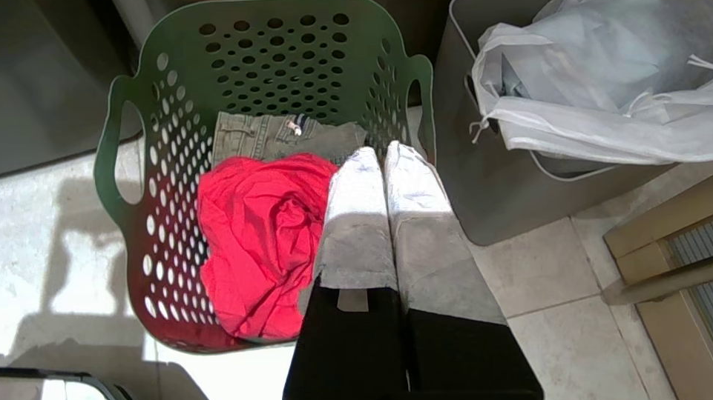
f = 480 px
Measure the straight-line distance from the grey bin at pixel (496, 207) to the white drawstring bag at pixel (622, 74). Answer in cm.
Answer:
22.1cm.
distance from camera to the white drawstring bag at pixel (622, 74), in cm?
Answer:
52.8cm.
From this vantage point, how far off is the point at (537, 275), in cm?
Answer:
78.7cm.
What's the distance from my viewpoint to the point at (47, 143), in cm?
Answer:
72.9cm.
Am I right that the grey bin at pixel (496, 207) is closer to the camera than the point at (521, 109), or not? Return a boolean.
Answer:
False
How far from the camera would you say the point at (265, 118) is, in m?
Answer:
0.713m.
